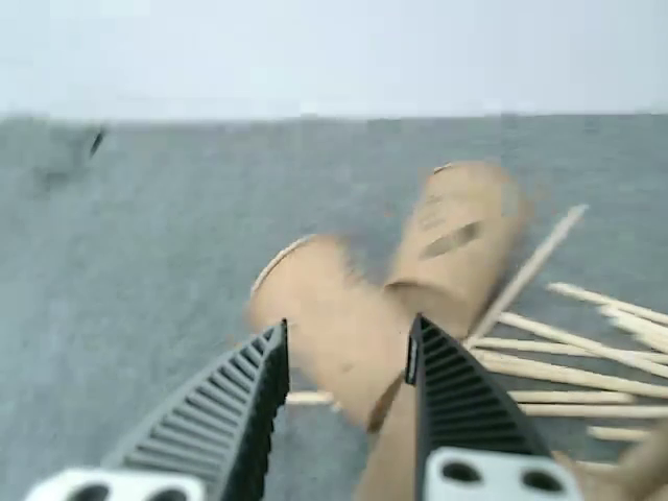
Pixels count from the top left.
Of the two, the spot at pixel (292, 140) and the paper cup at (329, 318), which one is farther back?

spot at pixel (292, 140)

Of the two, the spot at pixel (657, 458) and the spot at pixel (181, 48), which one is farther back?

spot at pixel (181, 48)

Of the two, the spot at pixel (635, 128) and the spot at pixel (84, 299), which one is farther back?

spot at pixel (635, 128)

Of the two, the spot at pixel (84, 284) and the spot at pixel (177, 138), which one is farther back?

spot at pixel (177, 138)

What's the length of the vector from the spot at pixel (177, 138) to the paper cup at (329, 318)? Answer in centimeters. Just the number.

32.8

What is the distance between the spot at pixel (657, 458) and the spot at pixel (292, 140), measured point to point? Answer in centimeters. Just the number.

36.4

